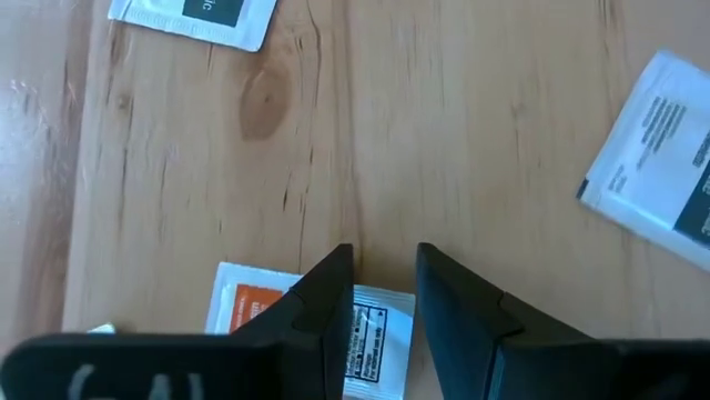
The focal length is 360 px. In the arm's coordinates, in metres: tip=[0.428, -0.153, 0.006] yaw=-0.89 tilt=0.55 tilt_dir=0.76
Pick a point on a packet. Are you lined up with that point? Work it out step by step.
Packet: at (367, 333)
Going straight down, the gripper lands at: (390, 266)
Offset right in the picture ≈ -0.009 m
Offset up in the picture ≈ -0.020 m
Picture right, in the arm's axes = (cos(yaw), sin(yaw)) = (cos(-0.89), sin(-0.89)) = (0.629, -0.777)
Picture up, in the arm's axes = (-sin(yaw), cos(yaw)) = (0.777, 0.629)
Move = offset right × picture right + offset up × picture up = -0.009 × (0.629, -0.777) + (-0.020) × (0.777, 0.629) = (-0.021, -0.006) m
Target = tip + move = (0.428, -0.153) + (-0.021, -0.006) = (0.407, -0.159) m
Distance to move = √((-0.021)² + (-0.006)²) = 0.022 m
Lined up (within 0.02 m)? 0.022 ≥ 0.02, so no
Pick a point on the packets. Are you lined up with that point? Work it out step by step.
Packets: at (666, 155)
Going straight down, the gripper lands at: (390, 266)
Offset right in the picture ≈ 0.083 m
Offset up in the picture ≈ 0.032 m
Picture right, in the arm's axes = (cos(yaw), sin(yaw)) = (cos(-0.89), sin(-0.89)) = (0.629, -0.777)
Picture up, in the arm's axes = (-sin(yaw), cos(yaw)) = (0.777, 0.629)
Move = offset right × picture right + offset up × picture up = 0.083 × (0.629, -0.777) + 0.032 × (0.777, 0.629) = (0.077, -0.044) m
Target = tip + move = (0.428, -0.153) + (0.077, -0.044) = (0.505, -0.197) m
Distance to move = √(0.077² + (-0.044)²) = 0.089 m
Lined up (within 0.02 m)? 0.089 ≥ 0.02, so no
